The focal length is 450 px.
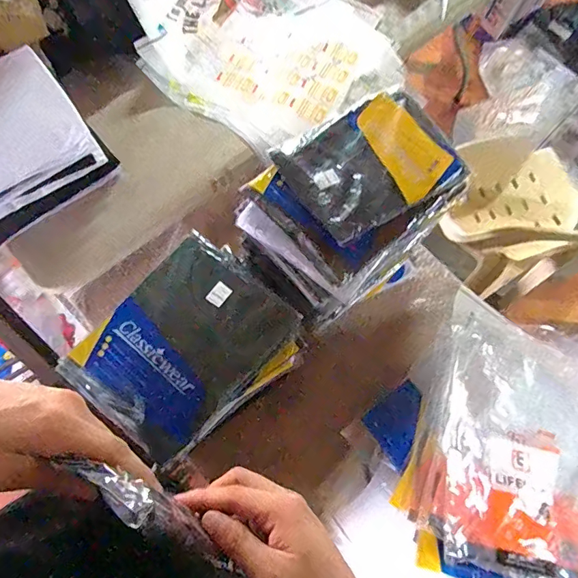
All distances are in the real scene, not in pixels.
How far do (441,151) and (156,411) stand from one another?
0.569 metres

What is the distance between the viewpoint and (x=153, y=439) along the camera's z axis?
0.616 m

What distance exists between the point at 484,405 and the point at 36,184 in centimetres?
78.3

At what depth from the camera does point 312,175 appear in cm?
67.6

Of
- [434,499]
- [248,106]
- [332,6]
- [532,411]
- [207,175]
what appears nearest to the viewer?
[434,499]

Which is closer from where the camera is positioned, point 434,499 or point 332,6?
point 434,499

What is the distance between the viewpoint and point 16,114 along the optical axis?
71.3 cm

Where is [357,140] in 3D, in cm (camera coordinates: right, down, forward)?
(10.4, -22.9, 71.2)

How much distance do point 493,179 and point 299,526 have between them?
1.379 metres

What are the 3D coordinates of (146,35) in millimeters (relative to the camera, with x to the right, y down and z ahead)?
(-314, -554, 984)

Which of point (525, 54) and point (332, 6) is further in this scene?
point (525, 54)

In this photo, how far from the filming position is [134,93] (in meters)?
0.981

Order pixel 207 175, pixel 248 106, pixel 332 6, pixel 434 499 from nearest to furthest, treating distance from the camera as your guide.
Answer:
pixel 434 499
pixel 207 175
pixel 248 106
pixel 332 6

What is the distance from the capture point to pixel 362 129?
2.361 feet

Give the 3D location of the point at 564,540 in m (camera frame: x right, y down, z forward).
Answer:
(0.371, 0.342, 0.627)

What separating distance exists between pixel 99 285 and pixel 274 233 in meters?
0.438

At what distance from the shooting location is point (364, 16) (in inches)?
42.66

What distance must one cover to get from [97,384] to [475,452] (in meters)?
0.539

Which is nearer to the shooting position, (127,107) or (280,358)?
(280,358)

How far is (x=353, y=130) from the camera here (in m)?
0.719

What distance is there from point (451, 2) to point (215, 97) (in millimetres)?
647

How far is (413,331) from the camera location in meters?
0.938

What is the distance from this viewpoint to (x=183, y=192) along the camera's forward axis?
876mm
